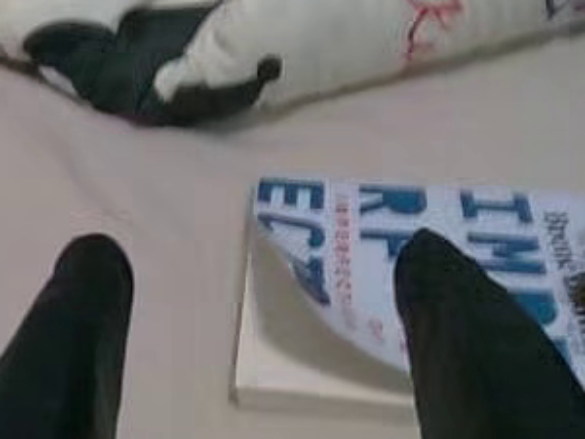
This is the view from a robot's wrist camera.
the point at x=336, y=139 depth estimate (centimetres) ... 50.2
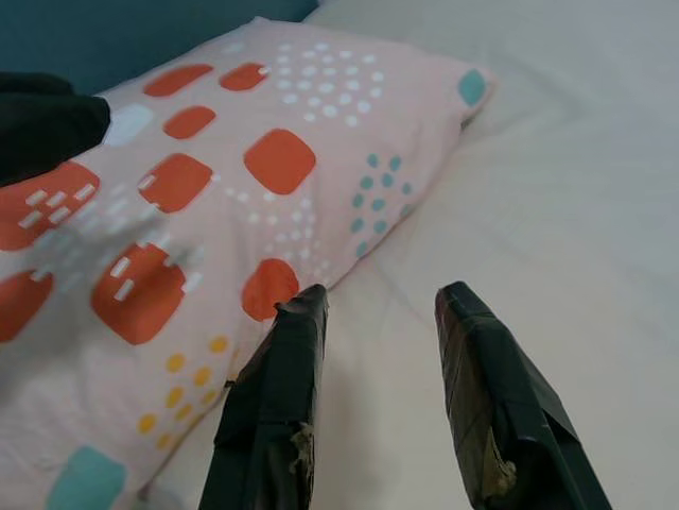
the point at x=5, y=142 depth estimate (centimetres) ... 13.9
